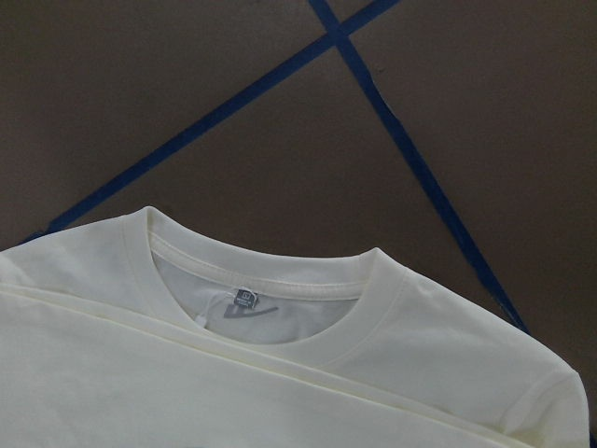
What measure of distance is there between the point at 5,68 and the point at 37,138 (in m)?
0.064

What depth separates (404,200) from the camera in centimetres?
28.7

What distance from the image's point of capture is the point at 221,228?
0.308 meters

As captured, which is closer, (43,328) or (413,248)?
(413,248)

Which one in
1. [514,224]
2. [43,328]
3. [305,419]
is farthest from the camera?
[43,328]

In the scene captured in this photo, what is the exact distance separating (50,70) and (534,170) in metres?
0.355

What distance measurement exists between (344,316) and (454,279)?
76mm

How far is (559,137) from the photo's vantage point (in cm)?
27.1

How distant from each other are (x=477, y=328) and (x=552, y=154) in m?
0.120

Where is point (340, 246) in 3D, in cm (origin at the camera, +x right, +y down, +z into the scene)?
(2.8, 1.7, 29.4)

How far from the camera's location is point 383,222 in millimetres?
289

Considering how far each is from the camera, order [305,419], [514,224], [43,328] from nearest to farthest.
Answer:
[514,224] < [305,419] < [43,328]

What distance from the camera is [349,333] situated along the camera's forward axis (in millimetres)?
293

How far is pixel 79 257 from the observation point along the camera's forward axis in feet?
1.016

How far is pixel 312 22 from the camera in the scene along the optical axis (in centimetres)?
29.6

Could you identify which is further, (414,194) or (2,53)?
(2,53)

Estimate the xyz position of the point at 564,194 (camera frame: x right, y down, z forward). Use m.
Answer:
(0.166, -0.018, 0.270)

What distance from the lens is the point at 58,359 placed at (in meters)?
0.320

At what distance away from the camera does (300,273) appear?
0.299 metres

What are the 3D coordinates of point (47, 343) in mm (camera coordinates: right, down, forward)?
(-188, 90, 319)

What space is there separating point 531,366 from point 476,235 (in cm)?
8.9

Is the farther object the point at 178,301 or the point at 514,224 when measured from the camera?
the point at 178,301

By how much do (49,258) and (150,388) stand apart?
120 millimetres
